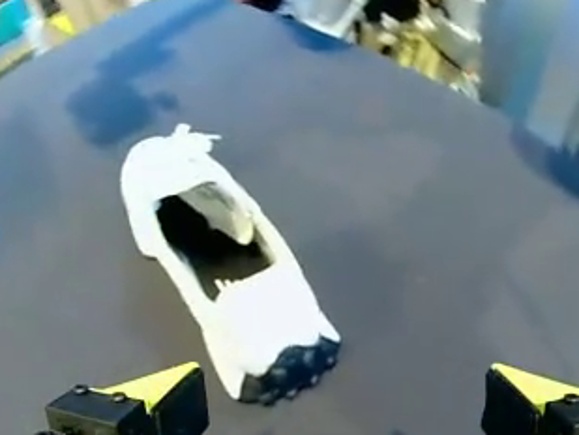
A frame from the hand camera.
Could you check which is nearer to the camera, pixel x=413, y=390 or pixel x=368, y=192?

Pixel x=413, y=390 is closest.

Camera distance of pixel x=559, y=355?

Estimated at 25.3 cm.

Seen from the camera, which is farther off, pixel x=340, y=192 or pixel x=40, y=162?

The more distant is pixel x=40, y=162.

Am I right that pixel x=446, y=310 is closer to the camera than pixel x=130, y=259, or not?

yes

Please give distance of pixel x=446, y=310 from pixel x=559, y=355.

Roughly 10.6 cm.

